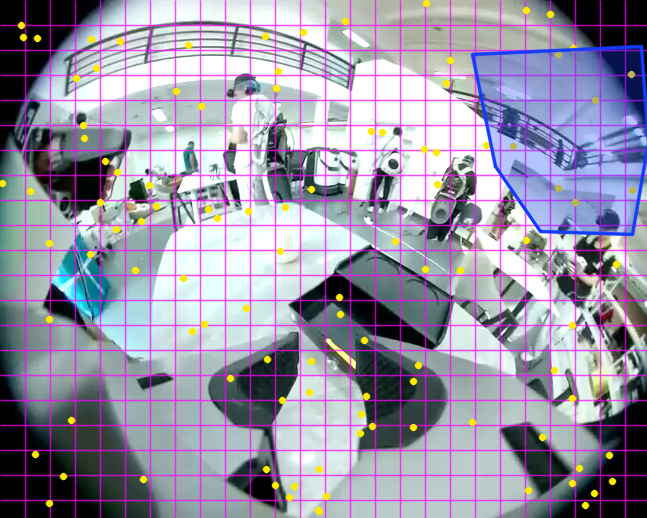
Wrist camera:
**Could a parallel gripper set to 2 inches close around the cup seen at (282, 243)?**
nope

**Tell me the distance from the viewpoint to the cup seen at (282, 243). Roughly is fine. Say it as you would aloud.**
fifteen inches

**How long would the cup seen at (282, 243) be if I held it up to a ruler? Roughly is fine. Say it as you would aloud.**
five inches

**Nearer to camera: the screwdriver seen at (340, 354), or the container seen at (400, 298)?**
the screwdriver

